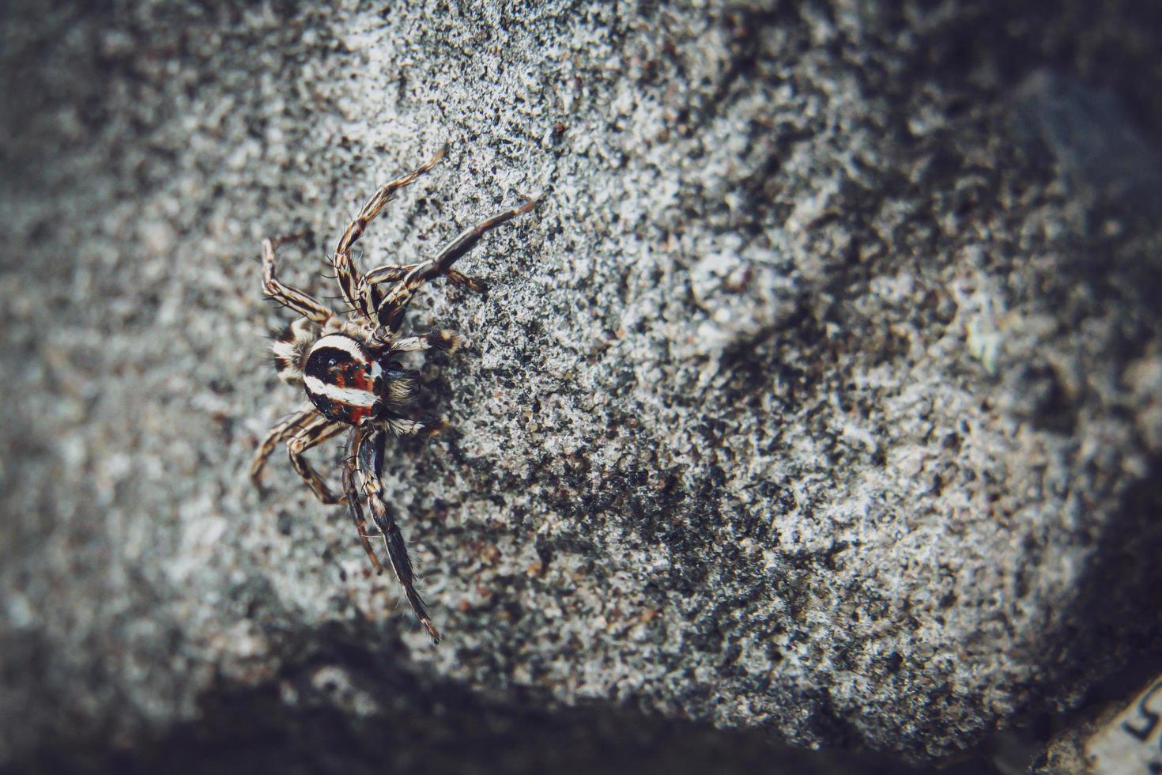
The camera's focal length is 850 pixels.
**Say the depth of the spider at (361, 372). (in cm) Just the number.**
3.9

